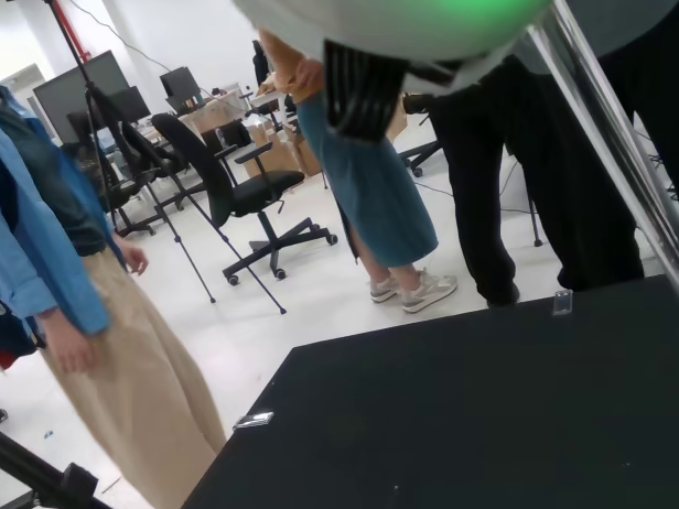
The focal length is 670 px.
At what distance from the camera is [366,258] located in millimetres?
2770

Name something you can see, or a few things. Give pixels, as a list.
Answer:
- rod (609, 147)

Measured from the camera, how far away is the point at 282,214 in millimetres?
4799

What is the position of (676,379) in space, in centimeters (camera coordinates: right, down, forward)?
(26.6, 9.9, 53.3)

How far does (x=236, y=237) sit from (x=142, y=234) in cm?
199.0

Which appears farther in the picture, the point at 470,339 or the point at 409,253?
the point at 409,253

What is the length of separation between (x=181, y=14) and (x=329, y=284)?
629.4 centimetres

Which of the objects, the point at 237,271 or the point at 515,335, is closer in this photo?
the point at 515,335

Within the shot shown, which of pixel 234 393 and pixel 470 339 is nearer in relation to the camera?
pixel 470 339

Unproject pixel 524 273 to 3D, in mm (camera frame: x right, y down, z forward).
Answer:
(681, 71, 2481)

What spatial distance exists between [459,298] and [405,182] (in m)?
0.482

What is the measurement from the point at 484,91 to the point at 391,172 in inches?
28.16

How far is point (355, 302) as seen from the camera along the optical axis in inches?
113.10

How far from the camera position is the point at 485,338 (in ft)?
2.317

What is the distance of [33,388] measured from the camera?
3.591 meters

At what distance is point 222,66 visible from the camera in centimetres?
857.2

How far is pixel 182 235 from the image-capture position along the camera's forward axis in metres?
5.628

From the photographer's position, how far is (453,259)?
2907 mm
